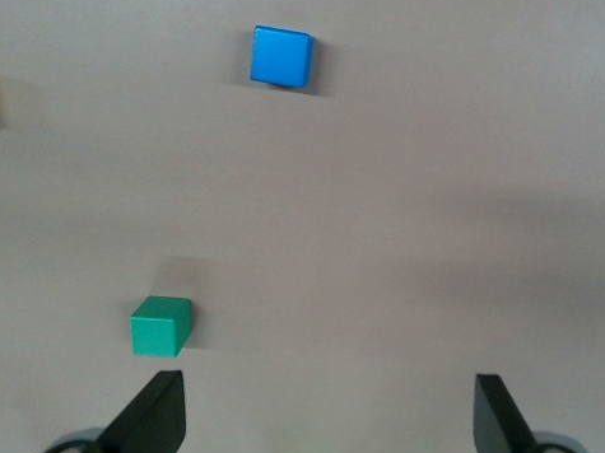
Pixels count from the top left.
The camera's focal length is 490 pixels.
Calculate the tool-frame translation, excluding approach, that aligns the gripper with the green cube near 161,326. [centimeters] Left 21.2 cm, down 11.4 cm.
